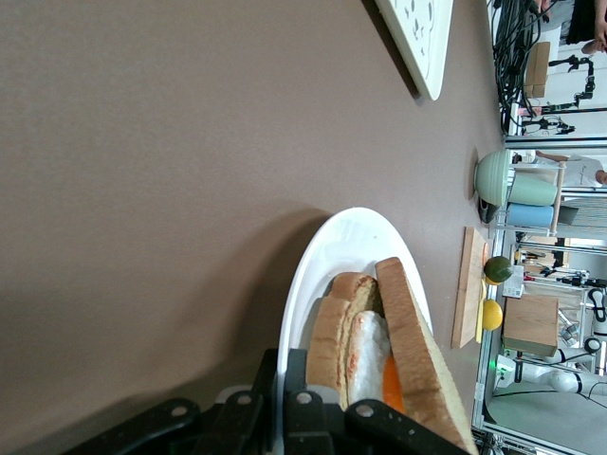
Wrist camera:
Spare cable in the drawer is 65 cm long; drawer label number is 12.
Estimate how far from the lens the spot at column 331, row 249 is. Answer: 20.0 centimeters
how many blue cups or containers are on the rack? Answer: There is one blue one.
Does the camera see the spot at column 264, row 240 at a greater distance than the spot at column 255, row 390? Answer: Yes
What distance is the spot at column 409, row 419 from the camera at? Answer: 10.5 centimeters
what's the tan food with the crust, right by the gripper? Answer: sliced bread
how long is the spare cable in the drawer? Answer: 65 cm
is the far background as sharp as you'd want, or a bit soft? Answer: The far background looks a bit soft and low in detail.
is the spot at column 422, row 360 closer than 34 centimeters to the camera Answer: Yes
